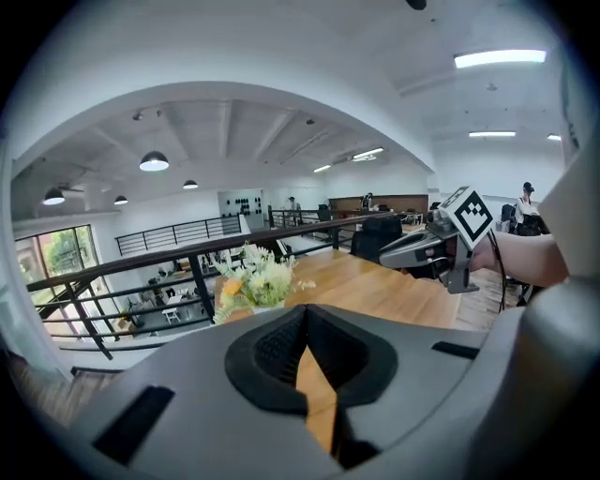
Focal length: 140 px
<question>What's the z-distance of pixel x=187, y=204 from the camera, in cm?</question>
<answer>Approximately 508.9 cm.</answer>
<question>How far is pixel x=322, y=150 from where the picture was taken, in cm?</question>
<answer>Approximately 542.1 cm.</answer>
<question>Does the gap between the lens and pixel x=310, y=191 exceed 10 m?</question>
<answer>No.</answer>
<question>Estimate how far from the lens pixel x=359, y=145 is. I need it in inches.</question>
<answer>Approximately 191.1 in.</answer>
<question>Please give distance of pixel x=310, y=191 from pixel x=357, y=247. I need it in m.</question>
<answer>Approximately 6.824 m.</answer>
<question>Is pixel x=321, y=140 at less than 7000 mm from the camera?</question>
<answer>Yes.</answer>
